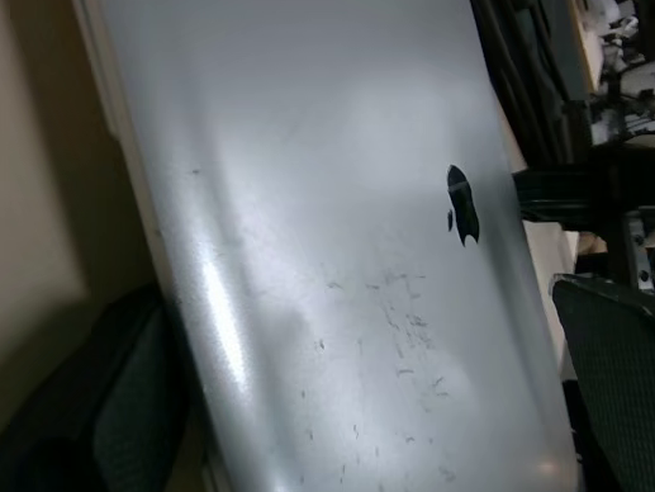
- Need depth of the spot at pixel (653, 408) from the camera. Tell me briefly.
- Looks like 2.7 in.
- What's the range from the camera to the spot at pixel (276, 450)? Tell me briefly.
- Roughly 3.1 in.
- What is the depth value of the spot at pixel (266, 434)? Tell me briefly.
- Close to 3.0 in.
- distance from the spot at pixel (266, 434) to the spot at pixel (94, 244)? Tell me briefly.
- approx 1.8 in
